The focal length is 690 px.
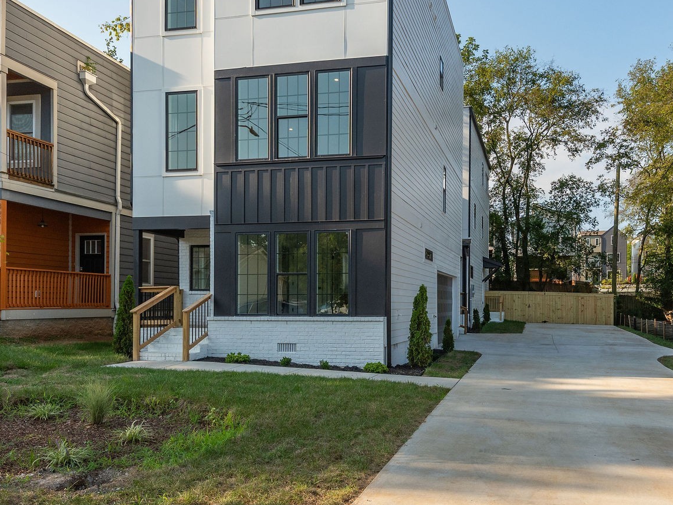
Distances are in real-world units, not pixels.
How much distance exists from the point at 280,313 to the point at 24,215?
8.27 meters

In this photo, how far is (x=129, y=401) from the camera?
8.09 metres

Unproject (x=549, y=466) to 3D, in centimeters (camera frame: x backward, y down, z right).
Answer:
(-622, 186, 184)

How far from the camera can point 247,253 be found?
12898mm

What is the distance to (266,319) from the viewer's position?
1266 centimetres

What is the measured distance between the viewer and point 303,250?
498 inches

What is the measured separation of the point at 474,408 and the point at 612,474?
2990mm

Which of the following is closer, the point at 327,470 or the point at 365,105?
the point at 327,470

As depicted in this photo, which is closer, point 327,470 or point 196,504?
point 196,504

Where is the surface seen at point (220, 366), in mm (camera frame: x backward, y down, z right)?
(-11604, 1927, -1977)

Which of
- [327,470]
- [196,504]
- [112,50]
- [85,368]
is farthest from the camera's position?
[112,50]

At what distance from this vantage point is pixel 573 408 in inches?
365

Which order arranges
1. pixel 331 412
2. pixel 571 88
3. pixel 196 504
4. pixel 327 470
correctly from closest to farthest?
pixel 196 504 → pixel 327 470 → pixel 331 412 → pixel 571 88

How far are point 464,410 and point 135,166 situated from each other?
8540 millimetres

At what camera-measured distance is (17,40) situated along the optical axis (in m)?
15.4

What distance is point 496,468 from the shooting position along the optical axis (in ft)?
20.0

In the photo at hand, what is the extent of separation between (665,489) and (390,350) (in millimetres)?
7141

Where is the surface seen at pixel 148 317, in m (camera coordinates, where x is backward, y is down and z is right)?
(-14.02, 1.34, -3.90)

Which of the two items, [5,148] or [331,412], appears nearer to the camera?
[331,412]

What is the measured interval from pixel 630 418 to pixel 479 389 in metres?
2.49

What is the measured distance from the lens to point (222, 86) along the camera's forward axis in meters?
13.1

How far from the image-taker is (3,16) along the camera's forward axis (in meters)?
14.8

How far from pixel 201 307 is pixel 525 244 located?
3504 cm
